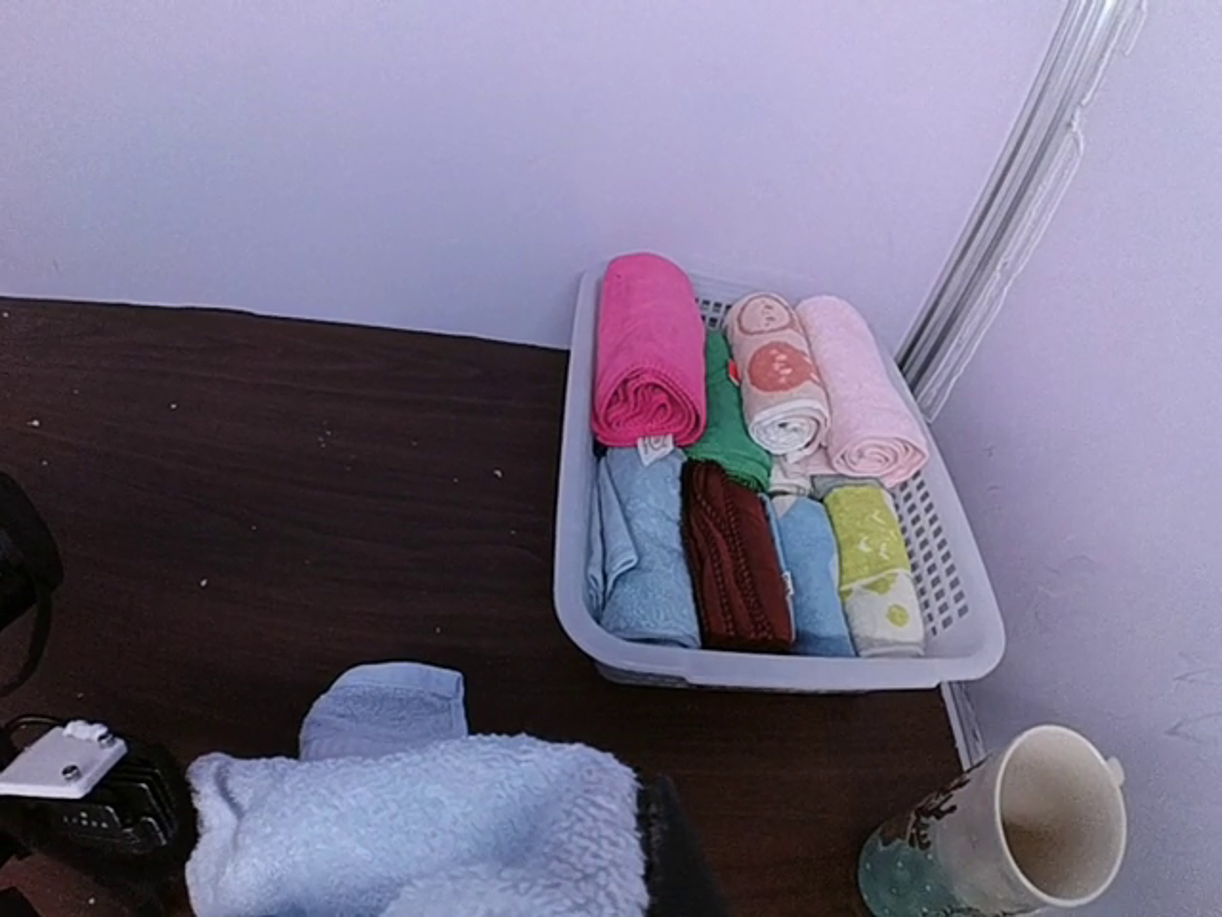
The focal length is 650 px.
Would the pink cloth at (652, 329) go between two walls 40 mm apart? nope
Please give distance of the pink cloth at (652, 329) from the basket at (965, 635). ~275 mm
